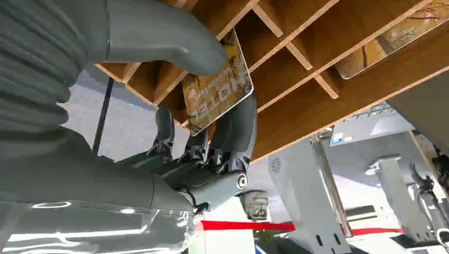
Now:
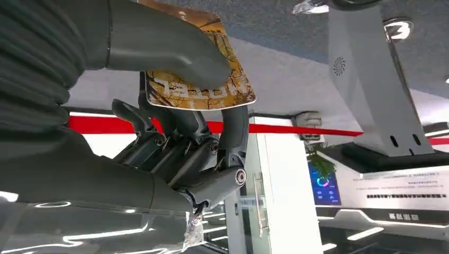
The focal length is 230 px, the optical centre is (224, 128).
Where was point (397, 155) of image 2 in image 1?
[322, 253]
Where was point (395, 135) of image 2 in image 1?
[320, 234]
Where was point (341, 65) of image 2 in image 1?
[277, 165]
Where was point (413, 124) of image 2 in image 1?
[333, 224]
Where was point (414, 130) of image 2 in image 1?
[335, 229]
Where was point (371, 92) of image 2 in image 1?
[300, 193]
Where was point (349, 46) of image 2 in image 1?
[283, 151]
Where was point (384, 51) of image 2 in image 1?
[310, 157]
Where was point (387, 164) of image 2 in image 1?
out of view
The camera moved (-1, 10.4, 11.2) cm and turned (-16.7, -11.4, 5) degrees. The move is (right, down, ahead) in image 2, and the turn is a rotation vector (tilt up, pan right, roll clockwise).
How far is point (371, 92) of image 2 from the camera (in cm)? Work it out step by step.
In image 1: (300, 193)
Lens distortion: small
With the camera's turn undone = (300, 193) rotated by (16.7, 11.4, -5) degrees = (354, 118)
Disparity in y = 118 - 92 = 26 px
Pixels from centre = 118 - 128 = -10 px
Depth = (focal length · move down - pixels from centre · move ahead) / disparity = (230 · 10.4 - (-10) · 11.2) / 26 = (2392 - (-112)) / 26 = 2504 / 26 = 96.3 cm
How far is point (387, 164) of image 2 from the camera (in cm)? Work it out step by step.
In image 1: out of view, so can't triangulate
Depth ≈ 83.0 cm
